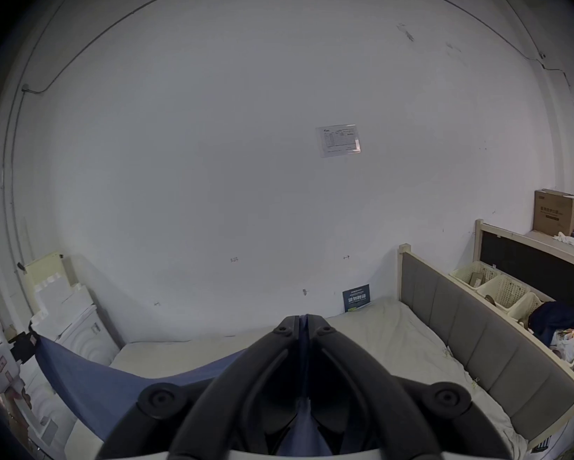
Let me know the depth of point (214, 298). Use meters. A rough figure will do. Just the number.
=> 1.10
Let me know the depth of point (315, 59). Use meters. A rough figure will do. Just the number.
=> 0.84
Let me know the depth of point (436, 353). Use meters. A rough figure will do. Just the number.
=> 0.56
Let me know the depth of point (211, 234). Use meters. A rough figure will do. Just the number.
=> 1.03
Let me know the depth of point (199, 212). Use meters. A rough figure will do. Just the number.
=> 1.01
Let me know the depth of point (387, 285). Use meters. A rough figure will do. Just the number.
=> 1.13
